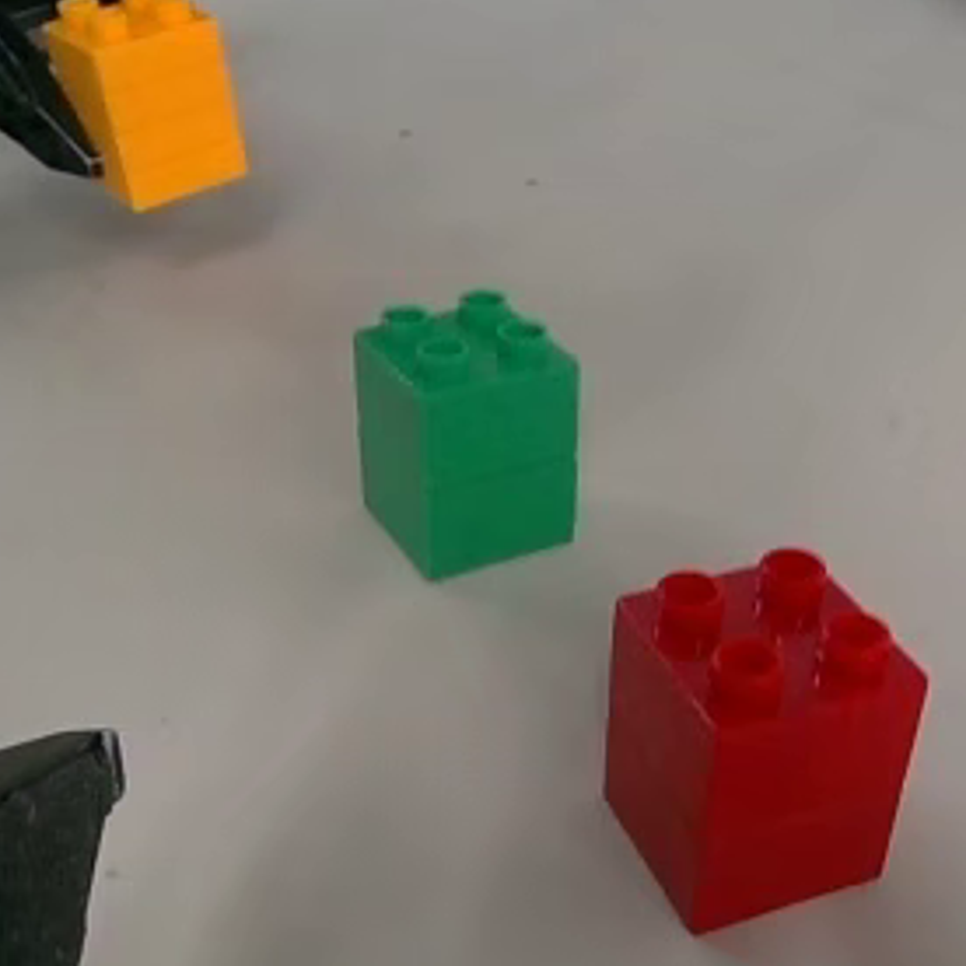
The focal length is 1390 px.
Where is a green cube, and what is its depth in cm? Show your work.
Position in the image: (463, 390)
Edge pixels: (461, 303), (480, 565)
Size in pixels = sqrt((480 - 461)^2 + (565 - 303)^2) = 263 px
True size: about 4.8 cm
Distance = focal length * true size / size in pixels = 1390 * 4.8 / 263 = 25.4 cm
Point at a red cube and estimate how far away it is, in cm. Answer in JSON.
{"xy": [768, 705], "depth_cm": 16.7}
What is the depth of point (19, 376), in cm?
31.7
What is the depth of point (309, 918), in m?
0.189
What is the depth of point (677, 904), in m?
0.189
